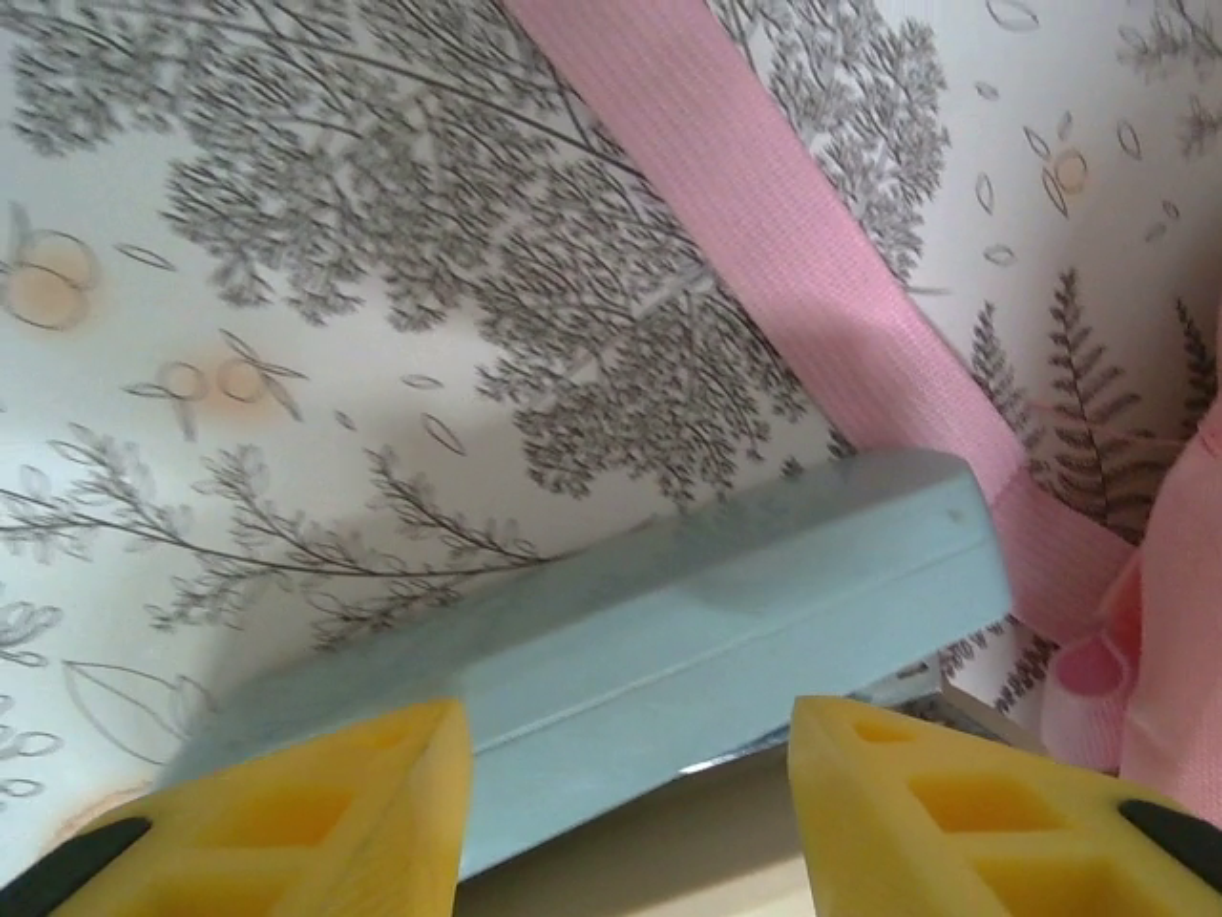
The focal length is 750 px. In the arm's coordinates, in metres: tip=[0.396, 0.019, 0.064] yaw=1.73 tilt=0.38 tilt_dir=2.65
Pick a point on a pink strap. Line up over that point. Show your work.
Pink strap: pixel (764, 213)
Where the gripper would land: (611, 689)
Offset right in the image ≈ 0.037 m
Offset up in the image ≈ 0.071 m
Image right, in the arm's axes = (cos(yaw), sin(yaw)) = (cos(1.73), sin(1.73)) = (-0.159, 0.987)
Image up, in the arm's axes = (-sin(yaw), cos(yaw)) = (-0.987, -0.159)
Move = offset right × image right + offset up × image up = 0.037 × (-0.159, 0.987) + 0.071 × (-0.987, -0.159) = (-0.076, 0.025) m
Target = tip + move = (0.396, 0.019) + (-0.076, 0.025) = (0.320, 0.044) m
Length of the move = √((-0.076)² + 0.025²) = 0.080 m
Lined up before moving (within 0.02 m)? 0.080 ≥ 0.02, so no
